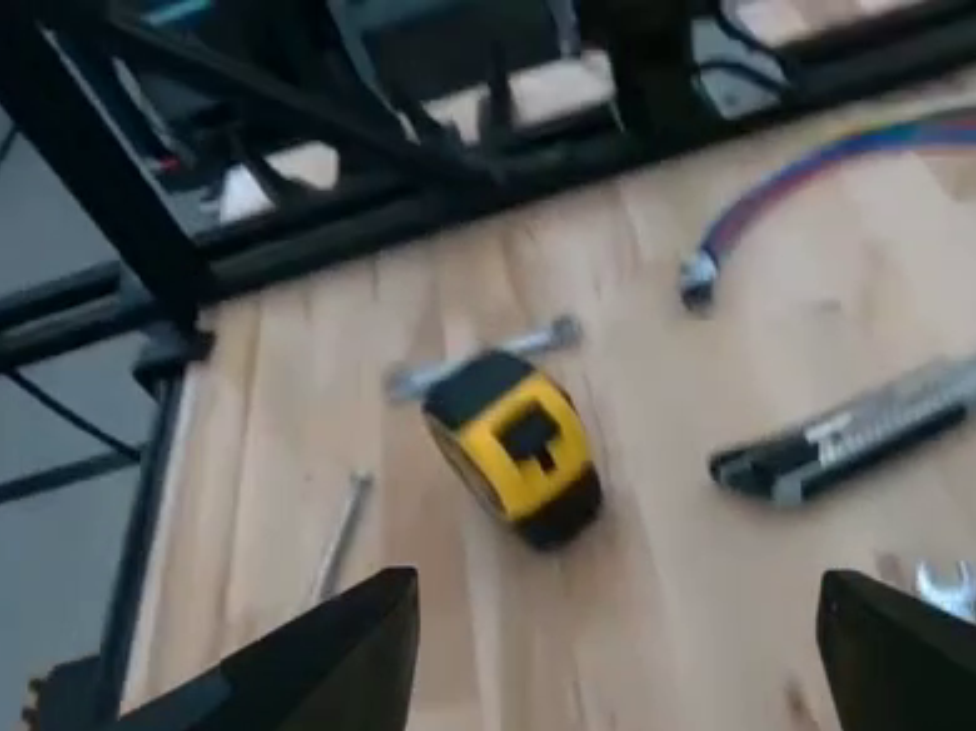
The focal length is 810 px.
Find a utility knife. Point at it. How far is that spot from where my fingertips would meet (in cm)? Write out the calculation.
Where the fingertips would meet: pixel (622, 592), depth ≈ 10.9 cm
Utility knife: pixel (869, 429), depth ≈ 36.4 cm
Ahead = object depth - fingertip depth = 36.4 - 10.9 = 25.5 cm
Right of the fingertips ≈ 13.7 cm
Down from the fingertips ≈ -3.0 cm
Distance = √(ahead² + right² + down²) = √(25.5² + 13.7² + (-3.0)²) = 29.1 cm
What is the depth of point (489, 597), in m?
0.38
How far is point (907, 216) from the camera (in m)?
0.46
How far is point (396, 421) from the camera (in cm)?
46.7
